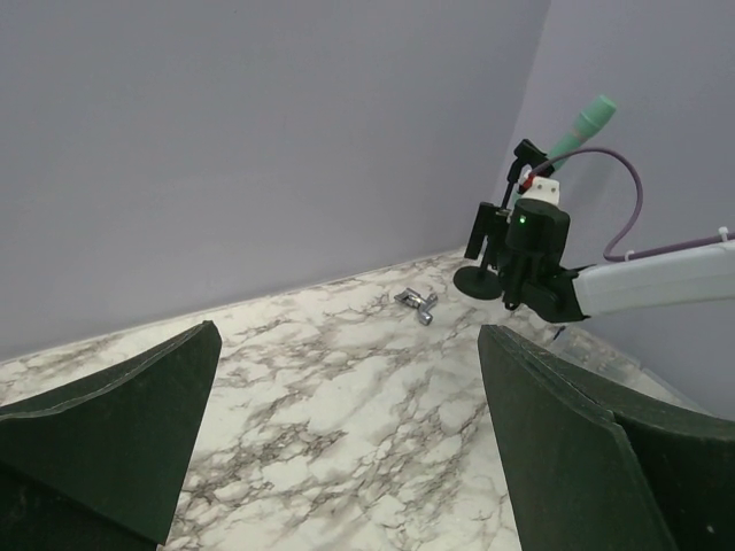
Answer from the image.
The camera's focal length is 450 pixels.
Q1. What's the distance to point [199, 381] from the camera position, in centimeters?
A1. Depth: 13.4 cm.

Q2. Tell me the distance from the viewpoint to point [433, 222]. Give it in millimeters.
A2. Its depth is about 1010 mm.

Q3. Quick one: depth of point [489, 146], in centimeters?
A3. It's roughly 97.3 cm from the lens.

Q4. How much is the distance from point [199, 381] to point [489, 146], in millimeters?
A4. About 951 mm apart.

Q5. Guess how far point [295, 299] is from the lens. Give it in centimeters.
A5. About 85.5 cm.

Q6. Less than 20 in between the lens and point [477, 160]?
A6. no

